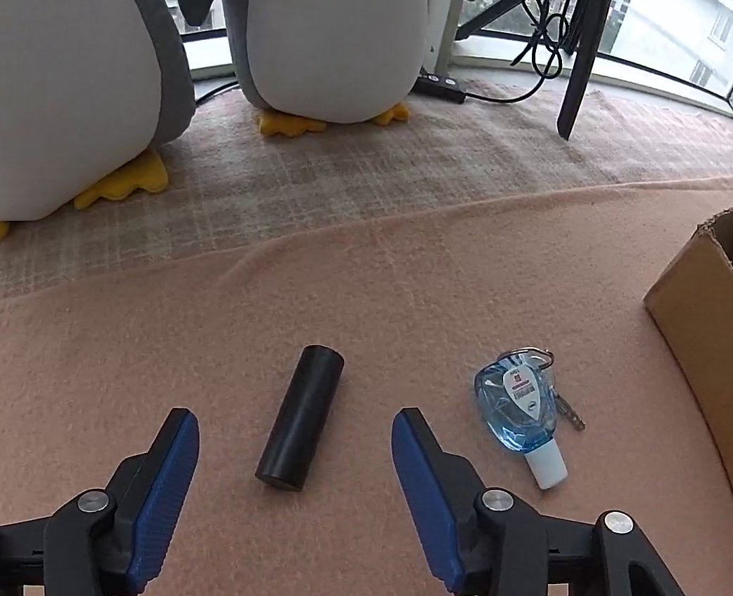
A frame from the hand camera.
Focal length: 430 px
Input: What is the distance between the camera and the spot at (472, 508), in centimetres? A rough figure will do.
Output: 8 centimeters
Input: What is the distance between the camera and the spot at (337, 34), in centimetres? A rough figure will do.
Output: 20 centimeters
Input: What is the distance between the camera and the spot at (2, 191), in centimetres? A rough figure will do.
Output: 15 centimeters
